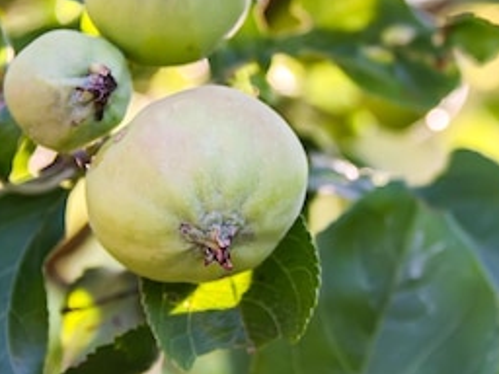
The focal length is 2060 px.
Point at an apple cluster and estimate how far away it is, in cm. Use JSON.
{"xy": [176, 143], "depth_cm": 37.4}
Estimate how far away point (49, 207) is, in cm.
43.1
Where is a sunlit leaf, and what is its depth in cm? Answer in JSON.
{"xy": [0, 295], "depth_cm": 42.1}
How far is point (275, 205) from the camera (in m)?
0.379
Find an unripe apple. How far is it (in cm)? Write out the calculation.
Location: (197, 186)
Opposite edges: (92, 228), (301, 145)
Size in the image = √((301 − 92)² + (228 − 145)²) = 225 px
Actual size ≈ 4.1 cm
Depth = focal length × actual size / size in the image = 2060 × 4.1 / 225 = 37.5 cm
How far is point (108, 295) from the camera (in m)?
0.460
